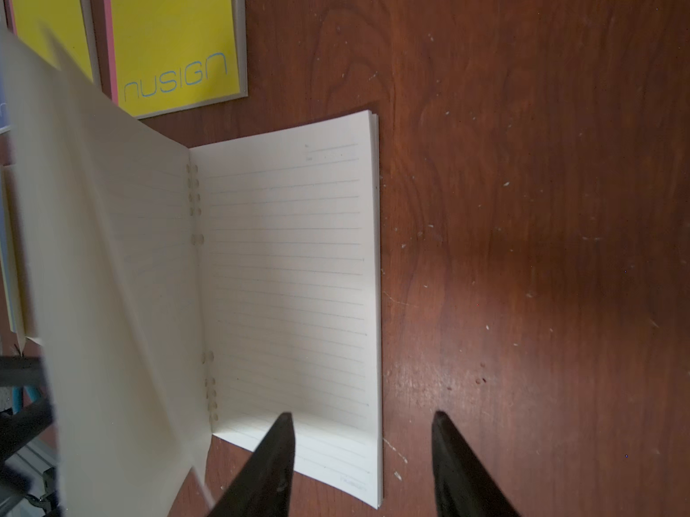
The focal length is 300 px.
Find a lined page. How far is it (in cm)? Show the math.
Pixel: (286, 185)
Opposite edges: (282, 131), (298, 471)
Size in pixels = sqrt((298 - 282)^2 + (471 - 131)^2) = 340 px
True size: about 20.9 cm
Distance = focal length * true size / size in pixels = 300 * 20.9 / 340 = 18.4 cm
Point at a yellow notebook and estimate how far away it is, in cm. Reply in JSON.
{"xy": [176, 43], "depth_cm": 20.6}
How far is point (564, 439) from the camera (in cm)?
13.3
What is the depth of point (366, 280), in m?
0.164
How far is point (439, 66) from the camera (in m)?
0.137
